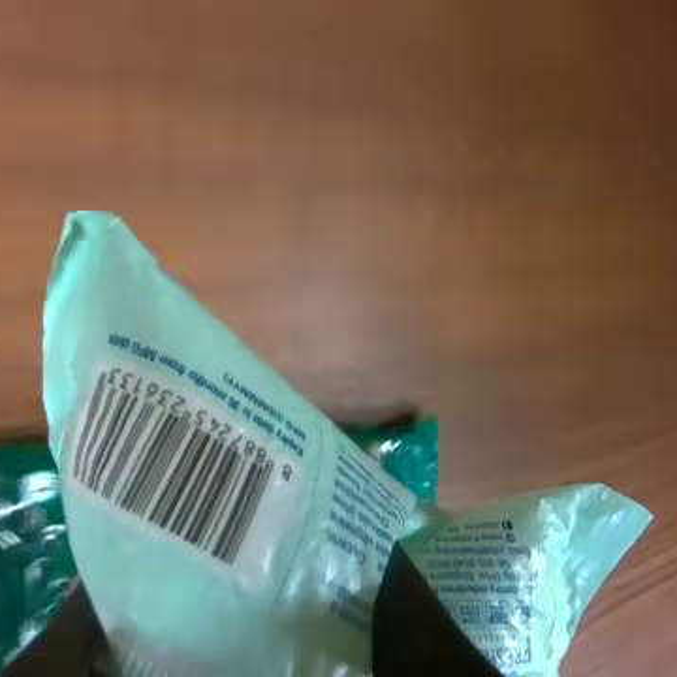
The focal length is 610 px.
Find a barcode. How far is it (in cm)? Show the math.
Position in the image: (164, 459)
Edges: (85, 418), (257, 508)
Size in pixels = √((257 - 85)² + (508 - 418)²) = 194 px
True size ≈ 2.2 cm
Depth = focal length · true size / size in pixels = 610 · 2.2 / 194 = 6.9 cm
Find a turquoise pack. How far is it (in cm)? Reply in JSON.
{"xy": [239, 518], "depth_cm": 7.1}
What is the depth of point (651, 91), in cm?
51.8
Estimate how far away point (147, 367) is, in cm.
7.3
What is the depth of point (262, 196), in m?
0.345
